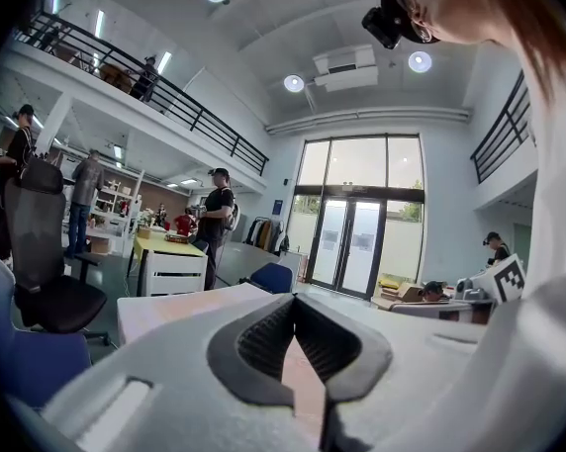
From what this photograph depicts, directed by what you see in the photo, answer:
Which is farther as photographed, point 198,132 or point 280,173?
point 280,173

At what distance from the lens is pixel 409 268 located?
2645 mm

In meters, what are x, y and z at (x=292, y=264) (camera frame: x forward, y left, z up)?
(3.560, -0.221, -0.937)

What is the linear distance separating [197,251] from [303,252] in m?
2.912

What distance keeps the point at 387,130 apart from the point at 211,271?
17.120ft

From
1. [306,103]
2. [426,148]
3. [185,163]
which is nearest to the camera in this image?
[426,148]

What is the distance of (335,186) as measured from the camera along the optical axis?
151.10 inches

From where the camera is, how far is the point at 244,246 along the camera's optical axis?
3.781m

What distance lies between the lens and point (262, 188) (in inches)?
190.95

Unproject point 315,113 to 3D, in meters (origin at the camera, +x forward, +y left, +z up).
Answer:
(3.960, -0.964, 3.567)

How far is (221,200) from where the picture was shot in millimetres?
1874

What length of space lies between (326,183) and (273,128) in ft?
9.146

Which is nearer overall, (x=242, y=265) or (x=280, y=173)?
(x=242, y=265)

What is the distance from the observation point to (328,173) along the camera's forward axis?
407.5 centimetres

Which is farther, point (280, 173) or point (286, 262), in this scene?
point (280, 173)

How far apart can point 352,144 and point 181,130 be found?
4412 mm

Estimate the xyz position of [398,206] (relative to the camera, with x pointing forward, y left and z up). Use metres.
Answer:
(2.993, -2.760, 0.468)

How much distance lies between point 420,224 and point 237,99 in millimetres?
6084

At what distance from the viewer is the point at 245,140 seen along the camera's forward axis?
413.1 cm

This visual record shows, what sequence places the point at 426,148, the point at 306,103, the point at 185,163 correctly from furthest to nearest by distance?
the point at 306,103 > the point at 185,163 > the point at 426,148

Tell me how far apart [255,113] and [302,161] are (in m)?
2.299

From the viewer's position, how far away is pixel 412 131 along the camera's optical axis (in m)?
2.795

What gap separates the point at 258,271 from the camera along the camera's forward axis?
141.1cm
